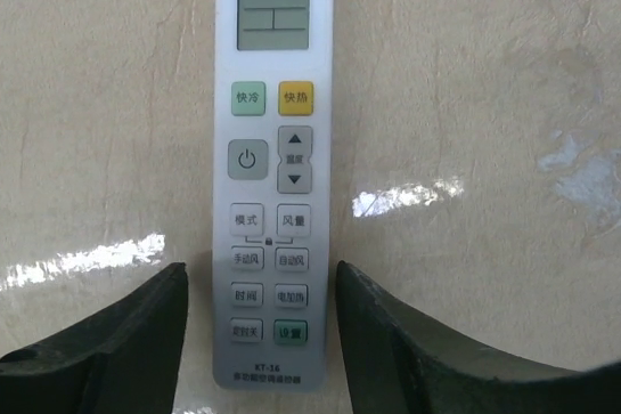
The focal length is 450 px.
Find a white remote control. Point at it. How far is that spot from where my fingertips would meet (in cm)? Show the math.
Where the fingertips would meet: at (261, 273), depth ≈ 14.9 cm
White remote control: at (272, 114), depth ≈ 13.3 cm
Ahead = object depth − fingertip depth = 13.3 − 14.9 = -1.6 cm
Right of the fingertips ≈ 0.4 cm
Down from the fingertips ≈ -4.9 cm
Straight-line distance = √(ahead² + right² + down²) = √((-1.6)² + 0.4² + (-4.9)²) = 5.2 cm
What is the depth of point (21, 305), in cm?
16.3
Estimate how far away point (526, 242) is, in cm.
14.7
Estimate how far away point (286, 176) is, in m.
0.133
